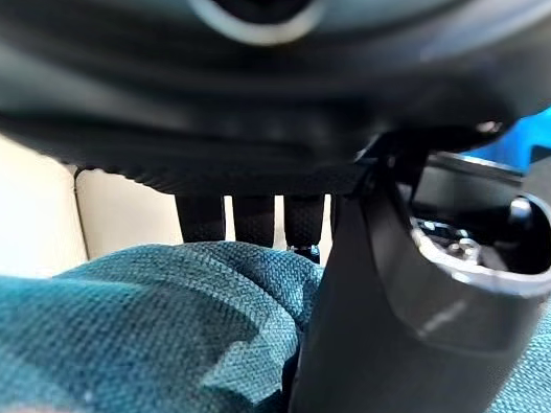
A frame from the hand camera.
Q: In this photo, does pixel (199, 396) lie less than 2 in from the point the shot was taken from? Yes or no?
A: No
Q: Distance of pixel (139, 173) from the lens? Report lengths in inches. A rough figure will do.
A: 3
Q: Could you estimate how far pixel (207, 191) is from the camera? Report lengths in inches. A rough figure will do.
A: 3
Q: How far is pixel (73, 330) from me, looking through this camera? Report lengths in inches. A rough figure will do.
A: 3
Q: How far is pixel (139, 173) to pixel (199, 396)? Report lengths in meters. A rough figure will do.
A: 0.05
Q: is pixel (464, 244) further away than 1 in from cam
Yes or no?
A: Yes
